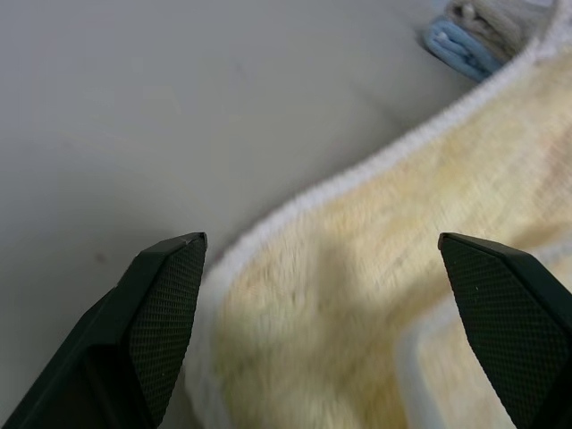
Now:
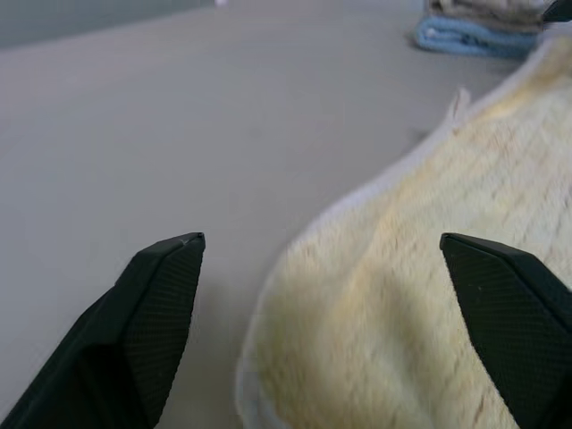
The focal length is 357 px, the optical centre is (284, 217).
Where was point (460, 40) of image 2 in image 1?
[464, 56]
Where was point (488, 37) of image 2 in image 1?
[488, 65]
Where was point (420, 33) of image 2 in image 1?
[432, 32]
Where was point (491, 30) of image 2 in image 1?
[493, 59]
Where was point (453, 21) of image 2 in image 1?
[466, 34]
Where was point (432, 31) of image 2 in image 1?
[443, 36]
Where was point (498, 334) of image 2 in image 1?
on the gripper
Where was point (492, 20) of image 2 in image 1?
[499, 49]
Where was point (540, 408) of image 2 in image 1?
on the gripper
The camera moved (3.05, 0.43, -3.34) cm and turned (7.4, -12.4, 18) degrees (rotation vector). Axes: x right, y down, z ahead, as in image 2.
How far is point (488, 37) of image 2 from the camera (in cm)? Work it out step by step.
Same point in image 1: (488, 65)
Lens distortion: small
Corrected for the turn = (488, 65) rotated by (-7.4, 12.4, -18) degrees = (529, 28)
Shift in x = 529 − 488 = 41 px
Pixels from centre = 529 − 284 = 245 px
Depth = (focal length × move right − pixels from centre × move ahead) ÷ shift = (357 × 3.05 − 245 × (-3.34)) ÷ 41 = (1088.85 − (-818.3)) ÷ 41 = 1907.15 ÷ 41 = 46.5 cm
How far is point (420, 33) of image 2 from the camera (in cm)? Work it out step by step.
Same point in image 1: (432, 32)
Lens distortion: small
Corrected for the turn = (432, 32) rotated by (-7.4, 12.4, -18) degrees = (454, 23)
Shift in x = 454 − 420 = 34 px
Pixels from centre = 454 − 284 = 170 px
Depth = (focal length × move right − pixels from centre × move ahead) ÷ shift = (357 × 3.05 − 170 × (-3.34)) ÷ 34 = (1088.85 − (-567.8)) ÷ 34 = 1656.65 ÷ 34 = 48.7 cm
